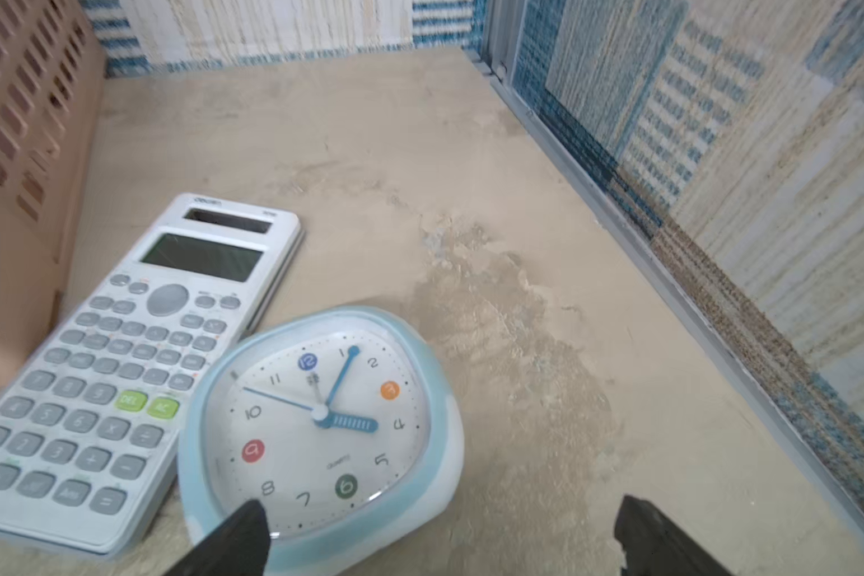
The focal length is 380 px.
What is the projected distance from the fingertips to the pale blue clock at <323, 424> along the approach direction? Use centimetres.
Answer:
5.0 centimetres.
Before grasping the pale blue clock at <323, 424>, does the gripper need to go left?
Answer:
Yep.
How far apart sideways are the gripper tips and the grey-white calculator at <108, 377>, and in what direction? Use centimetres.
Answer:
Left: 14.9 centimetres.
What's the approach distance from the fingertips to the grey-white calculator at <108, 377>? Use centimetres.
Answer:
7.3 centimetres.
